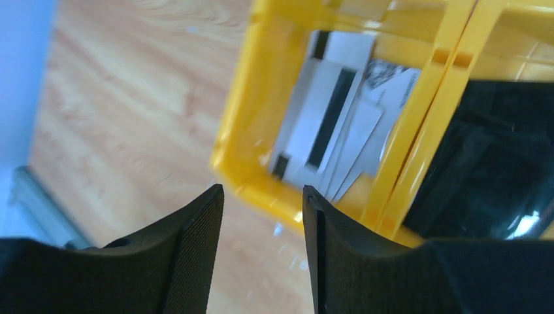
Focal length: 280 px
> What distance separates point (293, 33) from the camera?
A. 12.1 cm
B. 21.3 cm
B. 21.3 cm
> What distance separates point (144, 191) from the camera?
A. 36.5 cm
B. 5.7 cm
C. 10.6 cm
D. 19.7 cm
A. 36.5 cm
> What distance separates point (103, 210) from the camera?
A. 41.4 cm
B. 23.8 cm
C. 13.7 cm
A. 41.4 cm
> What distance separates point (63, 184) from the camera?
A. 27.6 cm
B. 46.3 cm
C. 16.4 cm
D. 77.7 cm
B. 46.3 cm
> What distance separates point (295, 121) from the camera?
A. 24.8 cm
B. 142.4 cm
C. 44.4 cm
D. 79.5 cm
A. 24.8 cm
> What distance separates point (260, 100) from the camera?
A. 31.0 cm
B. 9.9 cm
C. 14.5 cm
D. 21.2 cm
D. 21.2 cm
